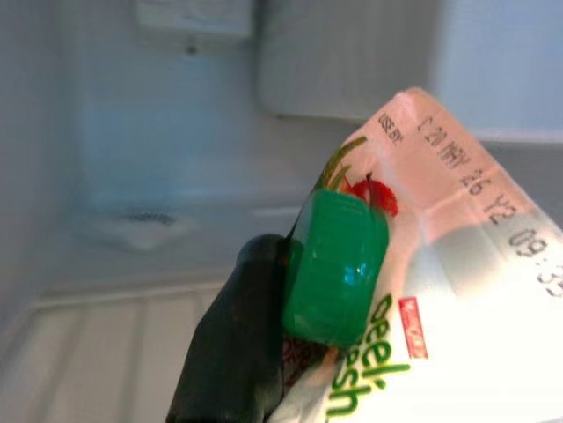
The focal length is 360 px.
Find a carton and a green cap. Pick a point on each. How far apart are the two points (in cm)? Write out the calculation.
Carton: at (440, 265), depth ~ 5.8 cm
Green cap: at (339, 269), depth ~ 5.9 cm
Gap in the image plane ~ 1.6 cm
Depth gap = 5.9 - 5.8 = 0.1 cm
Straight-line distance = sqrt(gap in the image plane**2 + depth gap**2) = sqrt(1.6**2 + 0.1**2) = 1.6 cm
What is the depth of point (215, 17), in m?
0.275
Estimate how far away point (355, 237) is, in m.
0.060
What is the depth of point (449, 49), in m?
0.091
